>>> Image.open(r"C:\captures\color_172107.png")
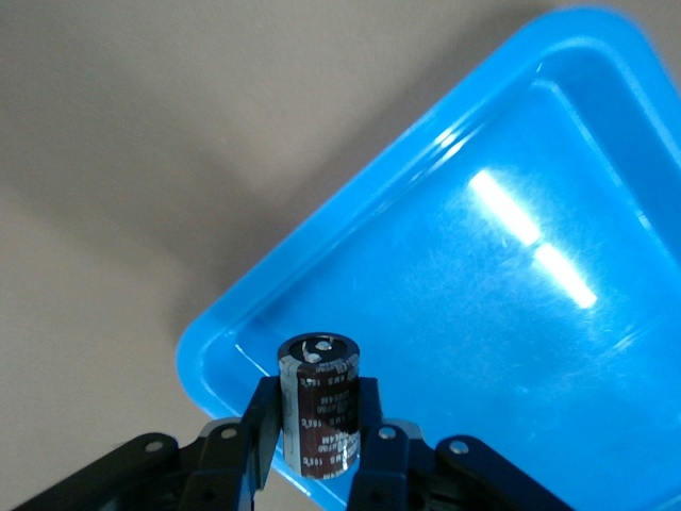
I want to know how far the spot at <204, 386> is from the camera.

~8.5 in.

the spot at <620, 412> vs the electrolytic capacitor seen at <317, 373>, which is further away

The spot at <620, 412>.

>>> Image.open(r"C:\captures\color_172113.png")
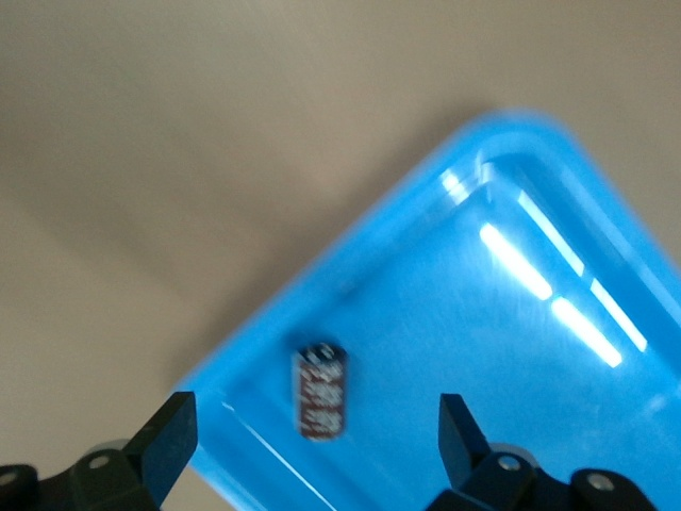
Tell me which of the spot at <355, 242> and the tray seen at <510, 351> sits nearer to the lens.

The spot at <355, 242>.

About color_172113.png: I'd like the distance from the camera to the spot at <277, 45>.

~8.1 in.

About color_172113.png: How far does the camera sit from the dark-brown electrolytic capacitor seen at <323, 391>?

~8.2 in.

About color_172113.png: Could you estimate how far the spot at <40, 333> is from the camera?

~10.0 in.

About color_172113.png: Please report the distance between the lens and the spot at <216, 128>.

~8.6 in.

